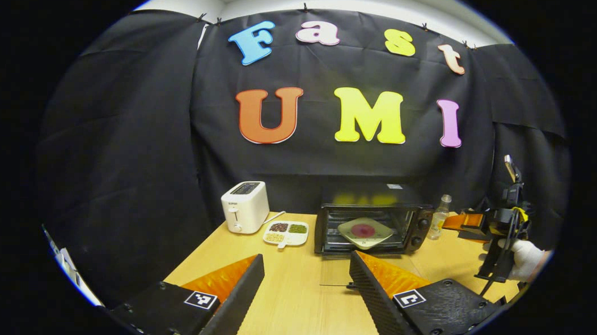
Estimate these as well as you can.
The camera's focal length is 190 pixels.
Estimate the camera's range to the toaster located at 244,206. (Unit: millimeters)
The toaster located at 244,206 sits about 544 millimeters away.
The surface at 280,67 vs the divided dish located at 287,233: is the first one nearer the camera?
no
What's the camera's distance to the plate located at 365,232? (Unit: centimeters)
Close to 47.0 centimeters.
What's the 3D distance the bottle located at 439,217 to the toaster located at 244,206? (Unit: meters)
roughly 0.644 meters
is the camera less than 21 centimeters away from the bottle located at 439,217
no
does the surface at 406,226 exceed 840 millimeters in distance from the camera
no
